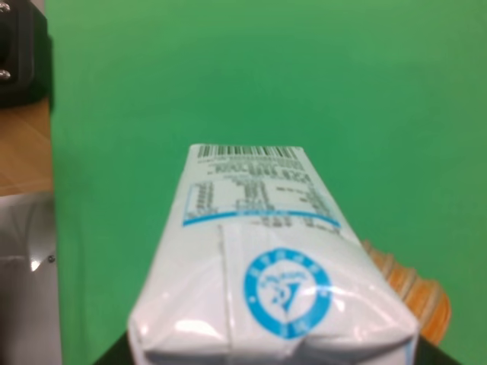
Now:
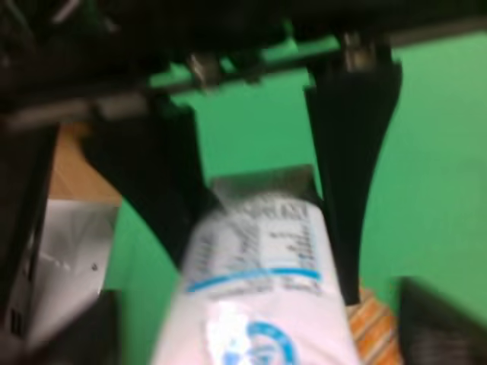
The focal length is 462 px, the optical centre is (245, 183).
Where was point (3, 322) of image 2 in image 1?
out of view
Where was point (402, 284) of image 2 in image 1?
on the gripper
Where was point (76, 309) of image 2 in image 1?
[42, 307]
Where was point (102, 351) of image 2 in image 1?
on the gripper
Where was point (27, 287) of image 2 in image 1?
out of view
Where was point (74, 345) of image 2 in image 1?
on the gripper
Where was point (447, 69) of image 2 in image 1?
out of view
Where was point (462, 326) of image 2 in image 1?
on the gripper
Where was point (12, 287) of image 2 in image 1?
out of view
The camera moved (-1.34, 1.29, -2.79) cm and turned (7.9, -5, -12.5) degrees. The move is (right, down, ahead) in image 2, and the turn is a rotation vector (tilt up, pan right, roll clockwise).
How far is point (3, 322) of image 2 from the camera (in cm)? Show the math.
In image 1: out of view, so can't triangulate
Depth by eye: about 44.0 cm
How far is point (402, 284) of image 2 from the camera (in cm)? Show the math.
In image 1: it moves with the camera, so can't triangulate
Depth by eye: about 11.2 cm
